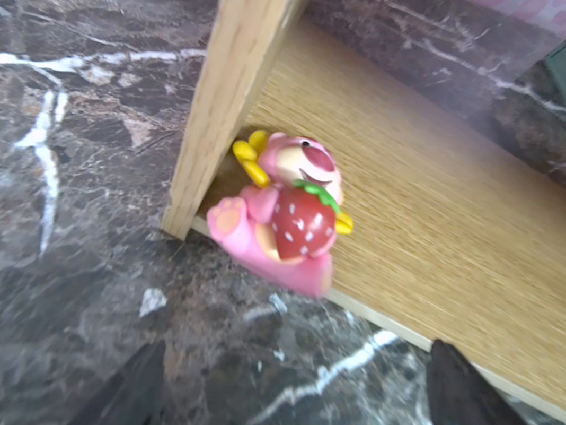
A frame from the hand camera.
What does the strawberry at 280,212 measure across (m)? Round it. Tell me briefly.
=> Maybe 0.02 m.
